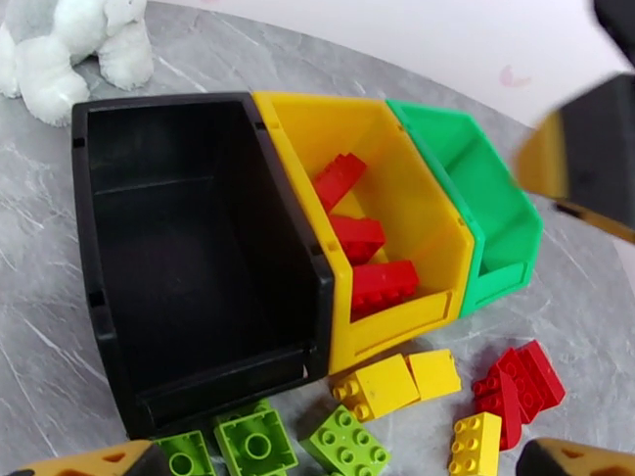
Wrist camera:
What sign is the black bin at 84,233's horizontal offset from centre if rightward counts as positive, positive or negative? Negative.
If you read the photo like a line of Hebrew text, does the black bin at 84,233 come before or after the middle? After.
